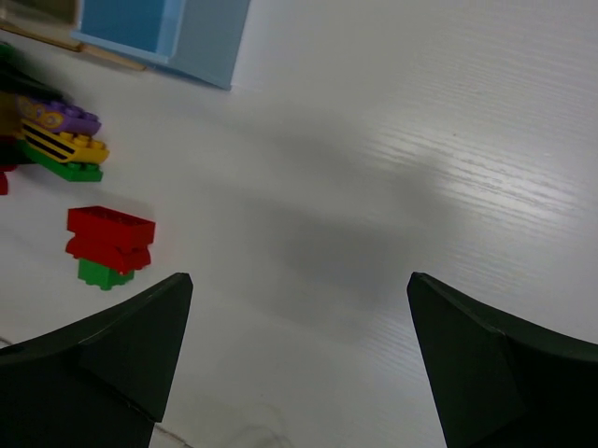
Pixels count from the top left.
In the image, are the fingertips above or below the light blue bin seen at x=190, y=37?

below

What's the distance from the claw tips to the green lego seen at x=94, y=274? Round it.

approx. 23 cm

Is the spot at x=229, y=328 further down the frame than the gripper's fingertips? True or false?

true

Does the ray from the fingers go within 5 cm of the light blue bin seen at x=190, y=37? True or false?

false

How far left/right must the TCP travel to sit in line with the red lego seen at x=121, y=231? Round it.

left: 14 cm

